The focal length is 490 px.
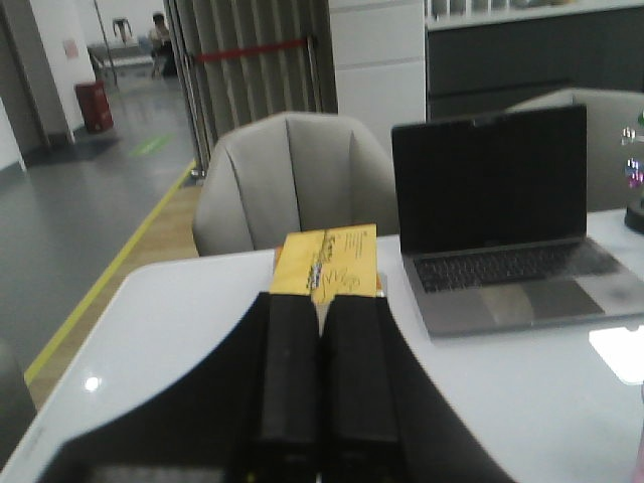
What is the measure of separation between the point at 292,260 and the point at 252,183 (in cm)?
44.0

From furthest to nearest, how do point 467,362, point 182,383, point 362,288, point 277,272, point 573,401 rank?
point 277,272 → point 362,288 → point 467,362 → point 573,401 → point 182,383

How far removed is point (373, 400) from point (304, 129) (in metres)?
1.096

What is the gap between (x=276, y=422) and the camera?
7.6 cm

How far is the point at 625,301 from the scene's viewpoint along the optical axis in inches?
25.02

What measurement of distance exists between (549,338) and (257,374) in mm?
602

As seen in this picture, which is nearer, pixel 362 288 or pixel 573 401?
pixel 573 401

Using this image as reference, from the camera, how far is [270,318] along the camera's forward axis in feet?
0.337

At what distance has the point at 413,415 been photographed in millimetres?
77

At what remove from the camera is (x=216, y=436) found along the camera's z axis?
0.220ft

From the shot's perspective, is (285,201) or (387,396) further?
(285,201)

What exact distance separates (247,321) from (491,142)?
0.737m

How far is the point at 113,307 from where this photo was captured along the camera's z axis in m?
0.783

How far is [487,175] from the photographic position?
78.1 centimetres

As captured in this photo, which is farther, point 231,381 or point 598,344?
point 598,344

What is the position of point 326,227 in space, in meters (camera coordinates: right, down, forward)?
(0.009, 0.021, 1.177)

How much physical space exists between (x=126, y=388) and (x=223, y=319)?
0.161m

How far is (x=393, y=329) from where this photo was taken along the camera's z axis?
101 millimetres

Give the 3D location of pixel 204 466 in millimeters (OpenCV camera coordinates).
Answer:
(-14, 30, 61)

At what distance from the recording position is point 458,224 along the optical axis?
80.1 cm

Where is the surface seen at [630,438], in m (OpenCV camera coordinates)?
(0.285, 0.203, 0.460)

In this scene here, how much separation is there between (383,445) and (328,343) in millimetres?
29

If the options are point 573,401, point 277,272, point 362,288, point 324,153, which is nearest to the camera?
point 573,401
